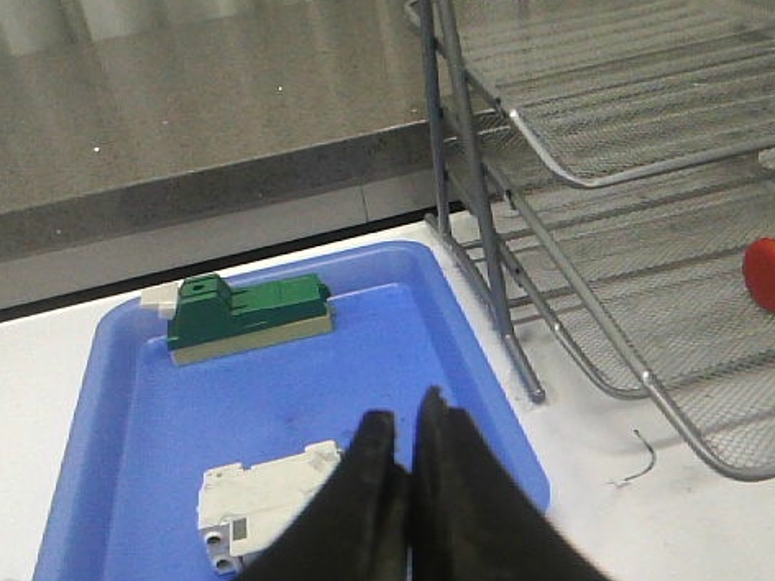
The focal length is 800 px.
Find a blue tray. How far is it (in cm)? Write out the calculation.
Pixel: (123, 565)
Opposite edges: (52, 499), (484, 355)
Size in pixels = sqrt((484 - 52)^2 + (499 - 355)^2) = 455 px
True size: about 26.2 cm
Depth = focal length * true size / size in pixels = 800 * 26.2 / 455 = 46.1 cm
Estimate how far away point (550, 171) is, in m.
0.42
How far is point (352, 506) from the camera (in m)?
0.09
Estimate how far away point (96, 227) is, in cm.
67.9
